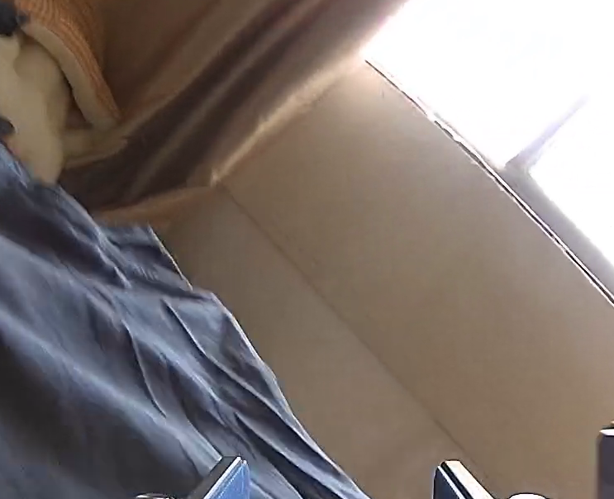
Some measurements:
Q1. What's the as-the-crow-flies distance from the spot at pixel (x=278, y=379) to the spot at pixel (x=397, y=285), in millimeters? Just the number.
A1. 285

Q2. What depth would a depth sensor at the camera report for the spot at pixel (x=192, y=82), in millimeters? Just the number.
A2. 1138

Q3. how far away is the spot at pixel (x=527, y=182) from the spot at pixel (x=192, y=82)
Measure in millimeters. Just the number.
A3. 653

Q4. How far is the spot at pixel (x=570, y=384) from me, looking through this camera, in millimeters? Just the number.
A4. 1008

Q5. The spot at pixel (x=156, y=125) is how far from the camera, in millimeters? Just the number.
A5. 1142

Q6. Distance of the spot at pixel (x=278, y=379) from the lens, in millimeters? Just the number.
A6. 1142

Q7. what is distance of the spot at pixel (x=527, y=182) to the camera
Measure in millimeters. Just the number.
A7. 1094

Q8. distance camera the spot at pixel (x=573, y=17)
Measure in millimeters. Just the number.
A8. 1167

